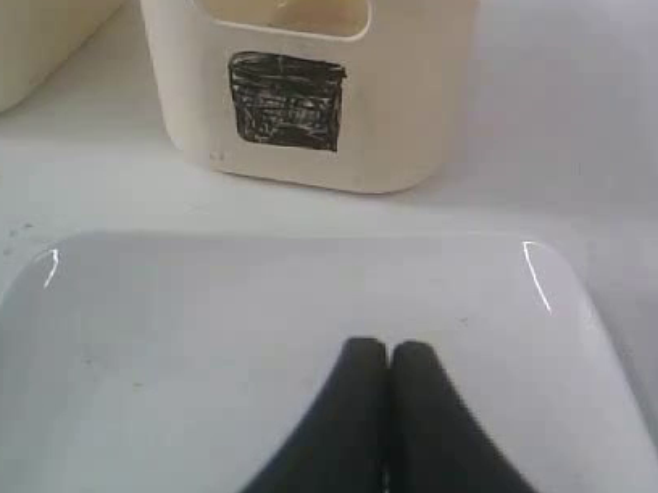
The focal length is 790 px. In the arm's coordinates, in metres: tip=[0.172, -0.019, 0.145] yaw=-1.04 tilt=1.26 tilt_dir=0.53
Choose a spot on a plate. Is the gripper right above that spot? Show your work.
Plate: at (199, 377)
Where the gripper would land: below the picture
Gap right in the picture ~ -0.073 m
Gap up in the picture ~ 0.132 m
Picture right, in the arm's axes = (cos(yaw), sin(yaw)) = (cos(-1.04), sin(-1.04)) = (0.506, -0.862)
Picture up, in the arm's axes = (-sin(yaw), cos(yaw)) = (0.862, 0.506)
Move = gap right * picture right + gap up * picture up = -0.073 * (0.506, -0.862) + 0.132 * (0.862, 0.506) = (0.077, 0.130) m
Goal = tip + move = (0.172, -0.019) + (0.077, 0.130) = (0.249, 0.111) m
Length of the move = sqrt(0.077**2 + 0.130**2) = 0.151 m
Lined up (within 0.02 m)? 0.151 >= 0.02, so no
